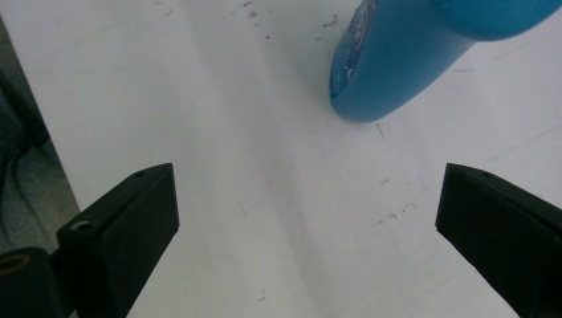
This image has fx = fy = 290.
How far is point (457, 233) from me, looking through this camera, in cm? 9.0 centimetres
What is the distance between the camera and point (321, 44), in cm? 23.1 centimetres
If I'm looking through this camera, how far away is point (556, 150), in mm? 229 millimetres
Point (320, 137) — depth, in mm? 225 millimetres
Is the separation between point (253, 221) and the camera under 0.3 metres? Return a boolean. True
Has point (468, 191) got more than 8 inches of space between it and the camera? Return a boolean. False
